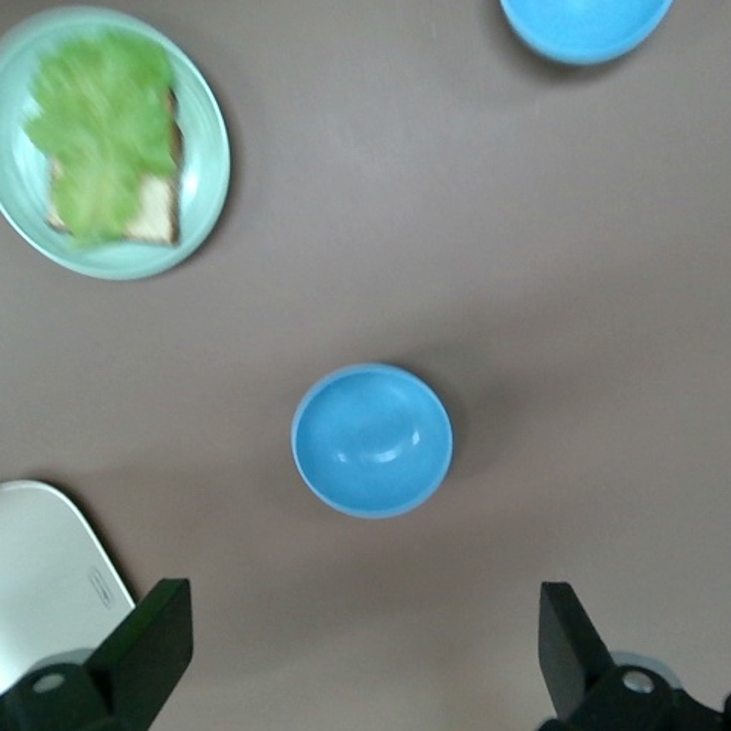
### Where along the depth axis is the point located at 8,571, counting from the camera, in mm?
About 462mm

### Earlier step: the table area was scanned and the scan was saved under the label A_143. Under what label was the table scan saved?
The table scan was saved under the label A_143.

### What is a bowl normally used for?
A bowl is normally used for holding food or liquids.

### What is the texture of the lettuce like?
The lettuce looks ruffled and crinkly.

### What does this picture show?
It shows a plate with bread and lettuce, two blue bowls and part of a white object with a rounded corner on a grayish-brown surface, with two black gripper fingers at the bottom.

